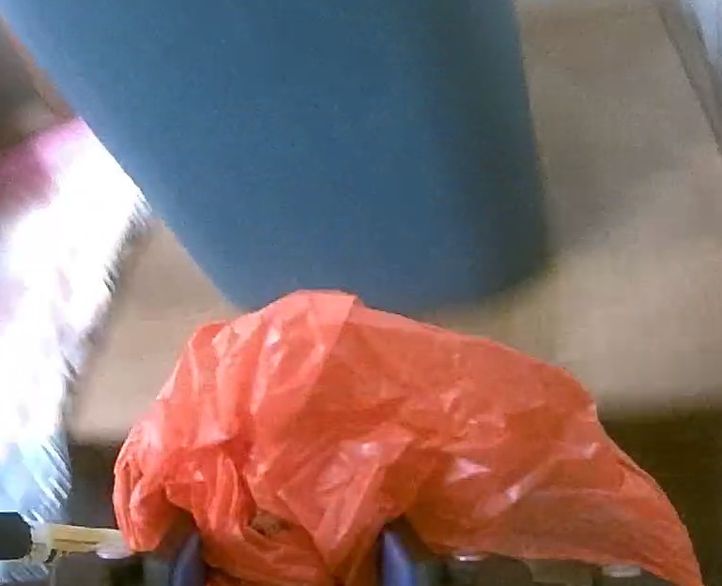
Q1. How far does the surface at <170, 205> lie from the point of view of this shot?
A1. 13.4 inches

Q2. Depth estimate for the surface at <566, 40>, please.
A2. 20.7 inches

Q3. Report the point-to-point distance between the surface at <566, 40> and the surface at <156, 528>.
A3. 20.4 inches

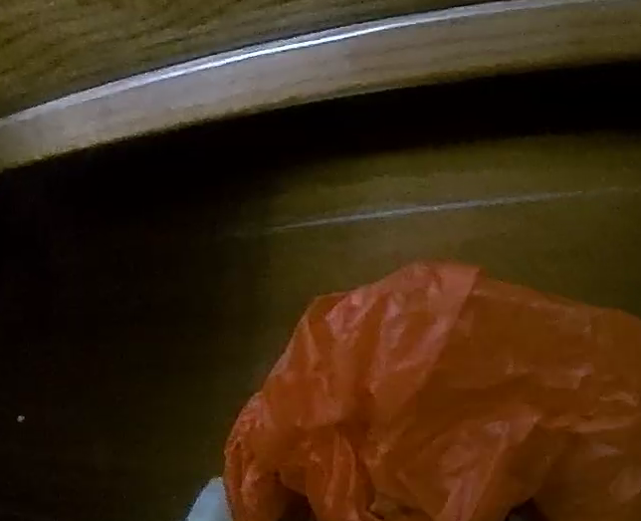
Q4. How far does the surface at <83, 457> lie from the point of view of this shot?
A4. 13.3 inches

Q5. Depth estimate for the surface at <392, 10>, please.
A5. 8.2 inches

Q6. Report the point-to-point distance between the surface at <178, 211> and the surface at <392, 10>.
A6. 7.3 inches

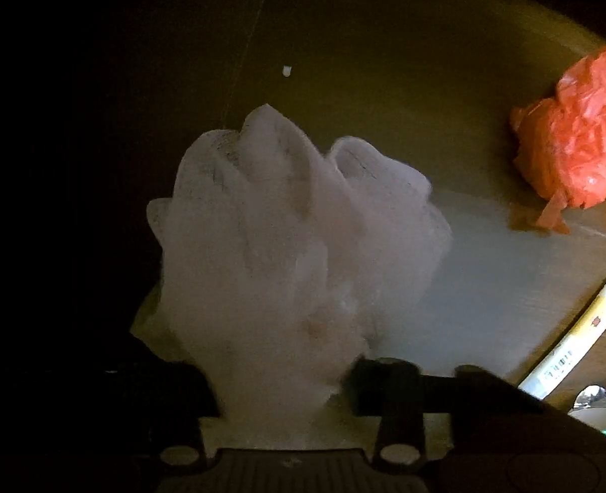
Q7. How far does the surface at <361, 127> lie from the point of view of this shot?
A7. 7.5 inches

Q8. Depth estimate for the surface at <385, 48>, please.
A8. 7.4 inches

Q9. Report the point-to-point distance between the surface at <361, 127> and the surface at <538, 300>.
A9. 5.5 inches

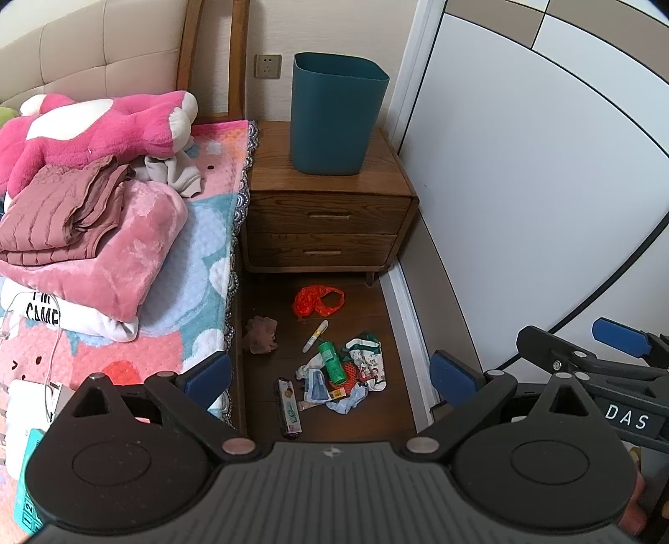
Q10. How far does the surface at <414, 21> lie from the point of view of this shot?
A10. 27.3 inches

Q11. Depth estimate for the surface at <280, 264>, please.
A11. 39.0 inches

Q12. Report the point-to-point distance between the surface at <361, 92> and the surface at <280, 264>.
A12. 22.8 inches

